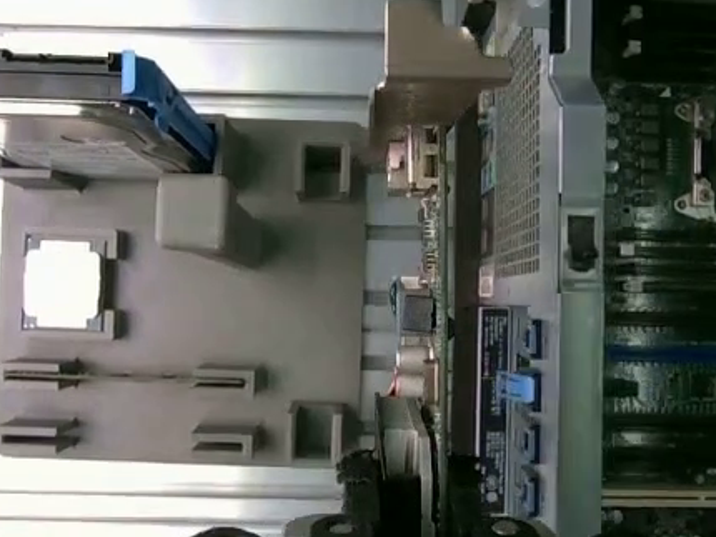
The distance from the surface at [22, 454] to the gpu at [405, 497] is 32.1 cm.
A straight line from the surface at [278, 336] to the surface at [532, 232] would be 17.9 cm long.
Of the gpu at [405, 497] and the surface at [87, 492], the one farther from the camera is the surface at [87, 492].
A string stretched from the surface at [129, 284] to the surface at [87, 492] would measure 13.1 cm.
Seen from the camera, the surface at [237, 469] lies at a depth of 39.4 cm.
Measured from the camera, the farther of the surface at [129, 284] and the surface at [532, 232] is the surface at [129, 284].
The surface at [262, 487] sits 39.3 cm from the camera.
